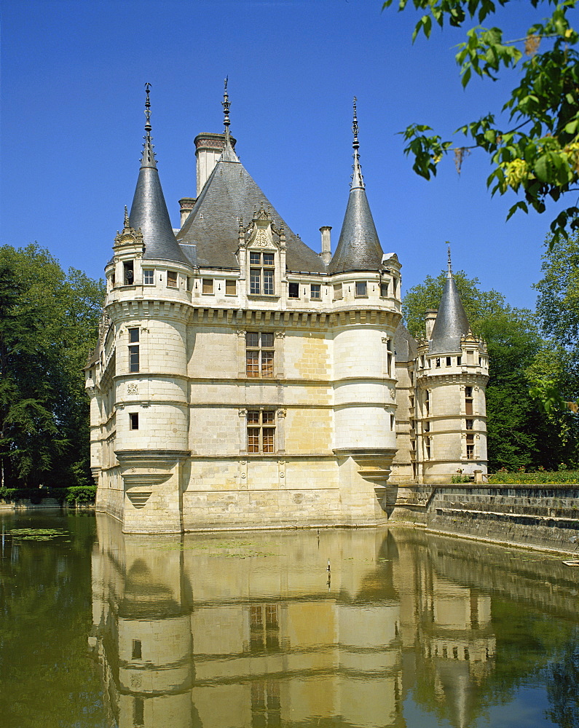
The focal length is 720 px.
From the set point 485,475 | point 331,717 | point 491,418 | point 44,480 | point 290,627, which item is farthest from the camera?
point 44,480

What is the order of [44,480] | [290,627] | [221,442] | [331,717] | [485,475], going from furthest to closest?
[44,480] → [485,475] → [221,442] → [290,627] → [331,717]

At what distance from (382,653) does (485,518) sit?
1500 centimetres

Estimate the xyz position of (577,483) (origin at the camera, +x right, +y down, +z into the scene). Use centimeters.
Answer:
(793, 329, 1992)

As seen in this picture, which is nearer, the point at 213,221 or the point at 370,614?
the point at 370,614

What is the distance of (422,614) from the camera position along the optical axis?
13.0m

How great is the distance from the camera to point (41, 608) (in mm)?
14180

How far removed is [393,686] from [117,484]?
1063 inches

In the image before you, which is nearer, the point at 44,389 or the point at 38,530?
the point at 38,530

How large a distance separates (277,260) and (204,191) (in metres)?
5.67

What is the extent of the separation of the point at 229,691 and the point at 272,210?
2523 centimetres

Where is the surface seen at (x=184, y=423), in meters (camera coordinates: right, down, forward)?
(-3.91, 2.21, 27.00)

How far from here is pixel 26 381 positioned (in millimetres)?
48156

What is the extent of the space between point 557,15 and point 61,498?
48.8 meters

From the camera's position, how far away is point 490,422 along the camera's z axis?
4212 centimetres

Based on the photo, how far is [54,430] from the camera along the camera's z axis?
4631 cm

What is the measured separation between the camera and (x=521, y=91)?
194 inches

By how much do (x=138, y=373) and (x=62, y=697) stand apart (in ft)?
59.1

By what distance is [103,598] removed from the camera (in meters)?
15.0

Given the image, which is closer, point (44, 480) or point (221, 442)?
point (221, 442)

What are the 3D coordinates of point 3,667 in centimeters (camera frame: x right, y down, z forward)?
(-398, 422, 1007)

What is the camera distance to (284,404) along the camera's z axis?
94.0 feet

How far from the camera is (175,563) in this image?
765 inches
